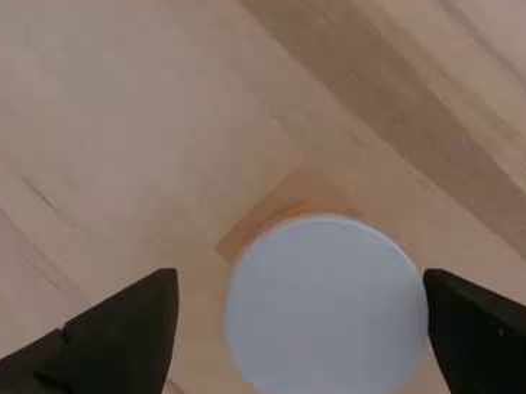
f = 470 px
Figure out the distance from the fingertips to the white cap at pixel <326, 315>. Distance is 1.0 centimeters.
